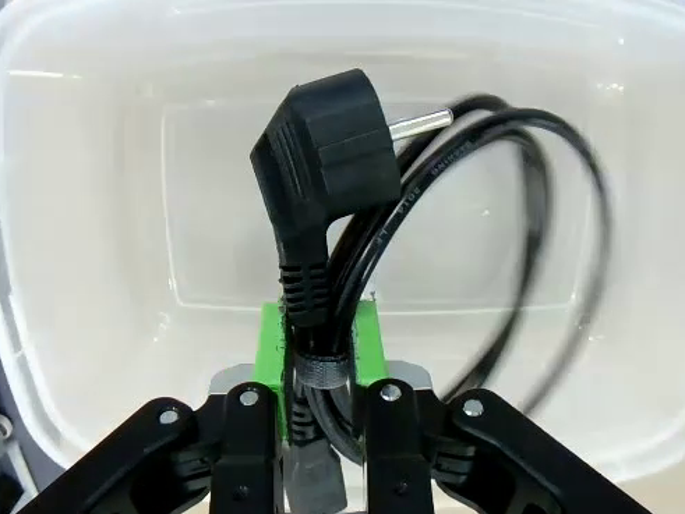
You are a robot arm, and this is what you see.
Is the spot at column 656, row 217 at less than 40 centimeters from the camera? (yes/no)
Yes
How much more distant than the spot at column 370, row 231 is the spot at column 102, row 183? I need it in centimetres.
Depth difference is 11 centimeters.
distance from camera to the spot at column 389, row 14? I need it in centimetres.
I'd say 20 centimeters.
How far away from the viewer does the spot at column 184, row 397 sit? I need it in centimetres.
I'd estimate 26 centimeters.
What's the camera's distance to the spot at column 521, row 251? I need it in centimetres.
That's 28 centimeters.
